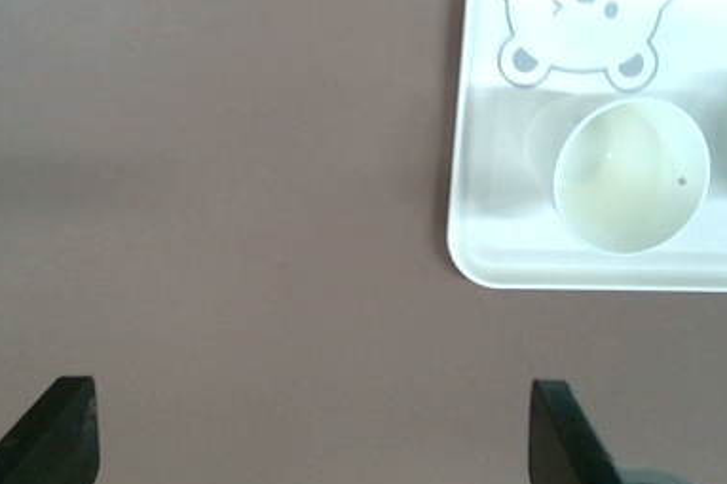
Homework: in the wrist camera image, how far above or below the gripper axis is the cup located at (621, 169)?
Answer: To line the gripper up with the cup located at (621, 169) in its own frame, it must move 2.2 cm up.
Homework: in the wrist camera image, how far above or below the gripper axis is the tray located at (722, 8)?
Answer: To line the gripper up with the tray located at (722, 8) in its own frame, it must move 11.5 cm up.
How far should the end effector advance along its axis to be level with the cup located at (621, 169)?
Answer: Looking down the gripper's axis, the fingertips are behind the cup located at (621, 169) by 26.6 cm.
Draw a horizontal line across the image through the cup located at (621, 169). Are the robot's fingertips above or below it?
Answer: The robot's fingertips appear below the cup located at (621, 169) in the image.
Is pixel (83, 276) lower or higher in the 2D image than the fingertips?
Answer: In the 2D image, pixel (83, 276) appears higher than the fingertips.
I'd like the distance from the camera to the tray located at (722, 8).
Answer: Measured from the camera, the tray located at (722, 8) is 41.5 cm away.
